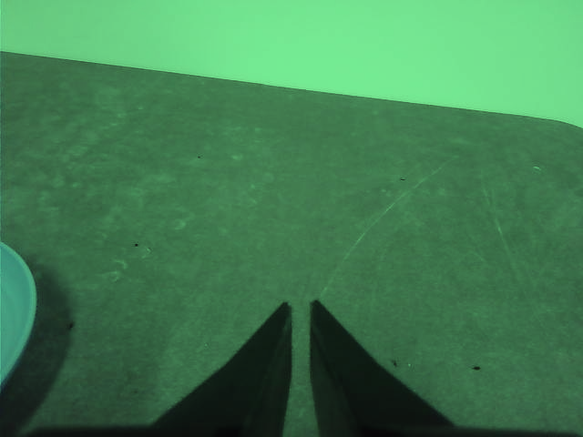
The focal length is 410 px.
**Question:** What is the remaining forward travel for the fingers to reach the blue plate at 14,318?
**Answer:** about 98 mm

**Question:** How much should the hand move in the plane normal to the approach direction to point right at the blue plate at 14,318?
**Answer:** 166 mm to the left, then 69 mm down

